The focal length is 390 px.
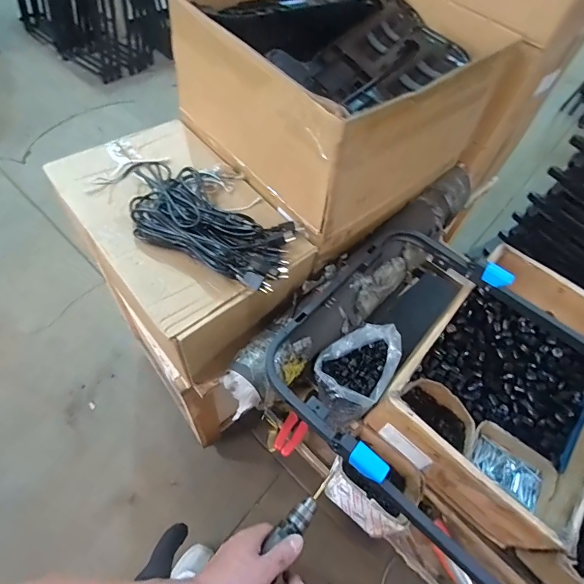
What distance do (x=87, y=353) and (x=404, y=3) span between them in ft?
5.416

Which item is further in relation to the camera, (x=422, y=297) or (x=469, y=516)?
(x=422, y=297)

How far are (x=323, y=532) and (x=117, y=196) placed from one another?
1.230 metres

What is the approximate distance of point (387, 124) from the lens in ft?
2.086

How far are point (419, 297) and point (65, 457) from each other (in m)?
1.338

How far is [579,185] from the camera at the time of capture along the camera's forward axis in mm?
1426

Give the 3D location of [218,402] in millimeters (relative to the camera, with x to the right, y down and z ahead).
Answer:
(-252, 376, 1343)

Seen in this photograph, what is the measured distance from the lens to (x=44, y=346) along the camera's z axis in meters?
1.643

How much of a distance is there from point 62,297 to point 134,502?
933 millimetres

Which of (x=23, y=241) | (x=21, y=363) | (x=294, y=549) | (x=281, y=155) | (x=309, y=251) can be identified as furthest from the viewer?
(x=23, y=241)

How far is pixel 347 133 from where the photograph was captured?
589 millimetres

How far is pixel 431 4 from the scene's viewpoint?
35.95 inches

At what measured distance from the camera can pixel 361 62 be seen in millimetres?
797

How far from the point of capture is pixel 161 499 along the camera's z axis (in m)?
1.364

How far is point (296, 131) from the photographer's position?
25.71 inches

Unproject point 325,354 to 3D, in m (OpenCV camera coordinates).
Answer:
(0.065, 0.120, 0.759)

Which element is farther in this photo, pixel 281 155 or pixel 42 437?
pixel 42 437

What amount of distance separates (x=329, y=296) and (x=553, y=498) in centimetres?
54.8

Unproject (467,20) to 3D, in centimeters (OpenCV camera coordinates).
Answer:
(41.8, -64.9, 88.7)

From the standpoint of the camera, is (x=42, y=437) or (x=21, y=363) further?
(x=21, y=363)

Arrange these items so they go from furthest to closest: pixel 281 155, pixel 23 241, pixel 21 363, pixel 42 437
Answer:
1. pixel 23 241
2. pixel 21 363
3. pixel 42 437
4. pixel 281 155

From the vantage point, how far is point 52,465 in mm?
1392

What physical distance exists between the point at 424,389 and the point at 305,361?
288mm
